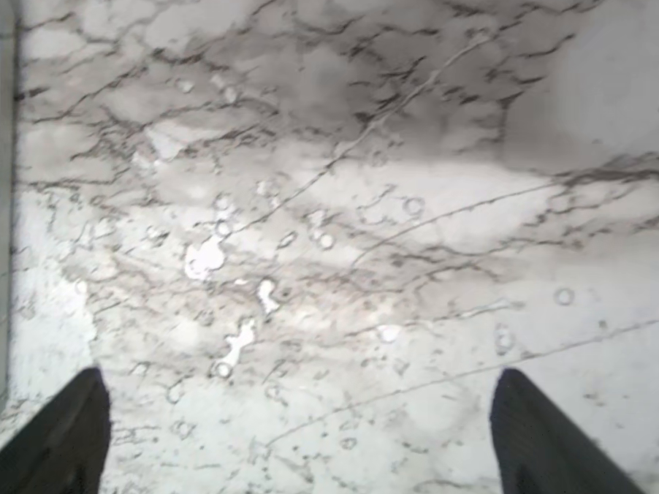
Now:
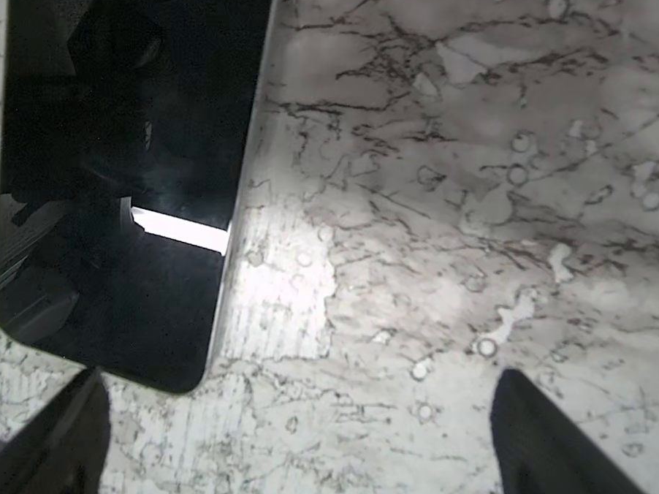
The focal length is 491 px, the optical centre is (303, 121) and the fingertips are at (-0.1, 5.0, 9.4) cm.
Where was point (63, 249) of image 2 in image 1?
out of view
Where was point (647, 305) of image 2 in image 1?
[338, 325]
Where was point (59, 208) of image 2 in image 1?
out of view
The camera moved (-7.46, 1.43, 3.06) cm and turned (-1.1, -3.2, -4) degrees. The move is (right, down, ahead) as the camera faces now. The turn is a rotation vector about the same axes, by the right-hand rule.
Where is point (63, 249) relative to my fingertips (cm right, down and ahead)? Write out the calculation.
In image 1: out of view, so can't triangulate
Depth ≈ 14.3 cm
Right of the camera ≈ -7.0 cm
Down from the camera ≈ 3.5 cm
Offset = (right, down, depth) - fingertips = (-7.0, 3.5, 14.3) - (-0.1, 5.0, 9.4) = (-6.9, -1.5, 4.9) cm
Between the fingers? no
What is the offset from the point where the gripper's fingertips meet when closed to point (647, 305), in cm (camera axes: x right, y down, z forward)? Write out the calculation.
In image 1: (338, 325)
Lens distortion: small
Corrected for the turn = (338, 325) rotated by (1.1, 3.2, 4) degrees = (351, 318)
Shift in x = 351 - 647 = -296 px
Pixels from centre = 351 - 303 = 48 px
Depth = (focal length * move right - pixels from centre * move ahead) / shift = (491 * (-7.46) - 48 * 3.06) / (-296) = (-3662.86 - 146.88) / (-296) = -3809.74 / (-296) = 12.9 cm
Right of the camera ≈ 9.1 cm
Down from the camera ≈ 4.6 cm
Offset = (right, down, depth) - fingertips = (9.1, 4.6, 12.9) - (-0.1, 5.0, 9.4) = (9.2, -0.4, 3.5) cm
Between the fingers? no
